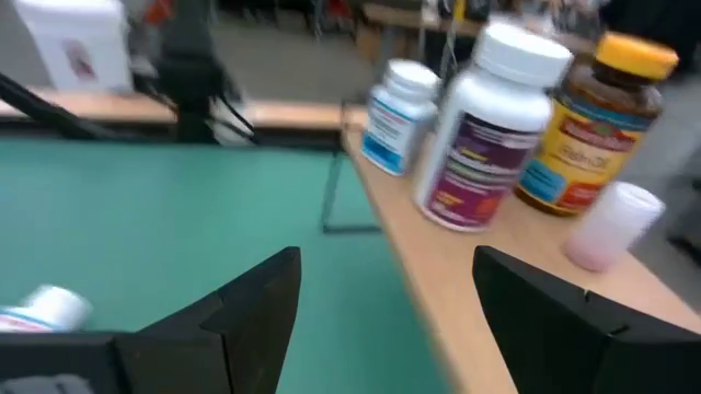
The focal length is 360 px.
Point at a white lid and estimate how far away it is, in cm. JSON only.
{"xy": [521, 56], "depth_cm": 19.3}
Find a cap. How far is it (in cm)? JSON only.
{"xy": [639, 56], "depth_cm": 23.5}
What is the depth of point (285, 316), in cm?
8.9
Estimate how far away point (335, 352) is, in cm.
32.5
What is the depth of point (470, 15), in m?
2.298
